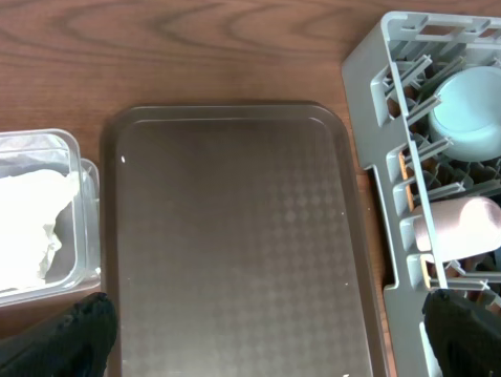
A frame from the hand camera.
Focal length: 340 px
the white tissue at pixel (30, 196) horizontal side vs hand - left
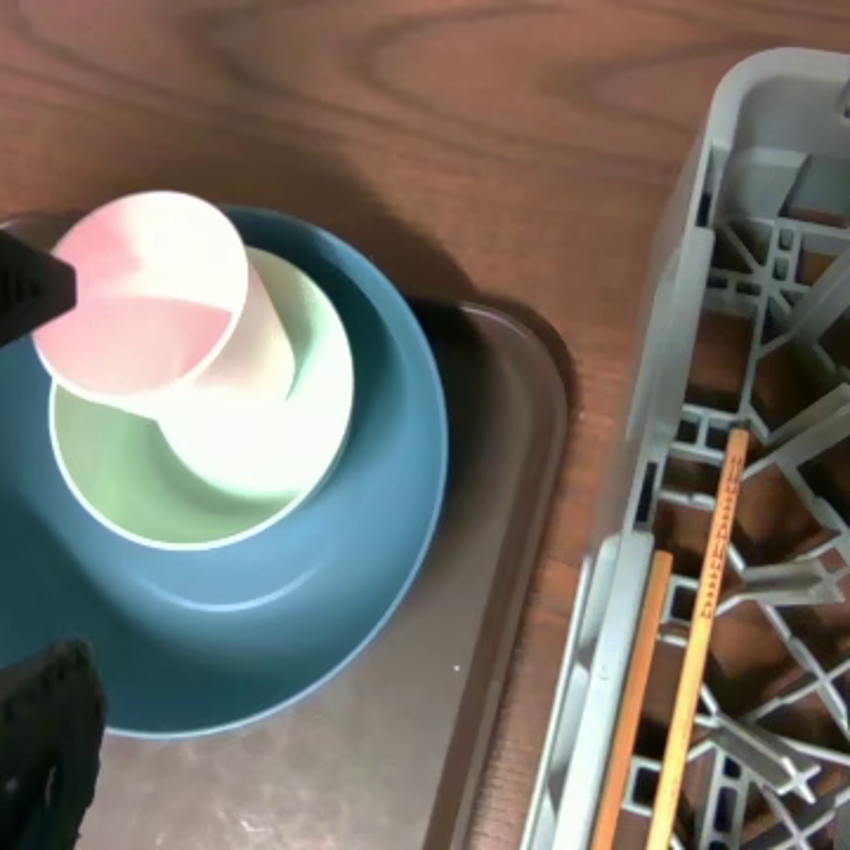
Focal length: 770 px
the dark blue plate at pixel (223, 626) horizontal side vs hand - left
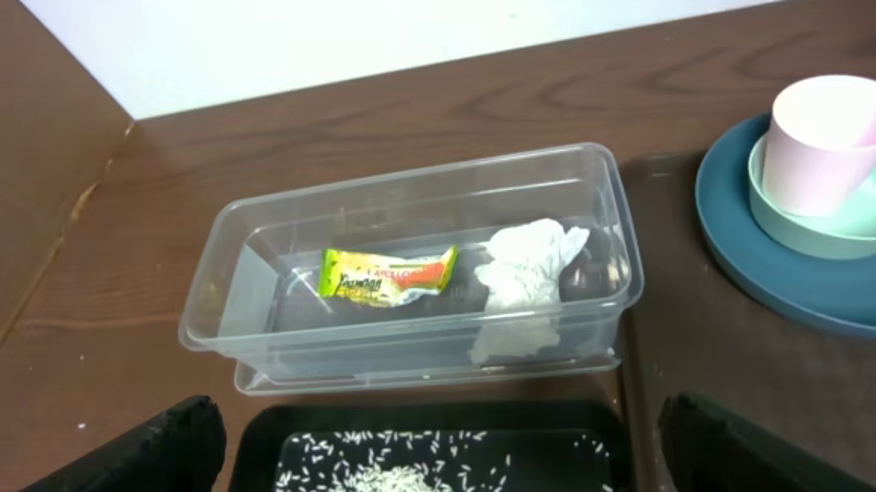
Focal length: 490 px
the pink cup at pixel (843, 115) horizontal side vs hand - right
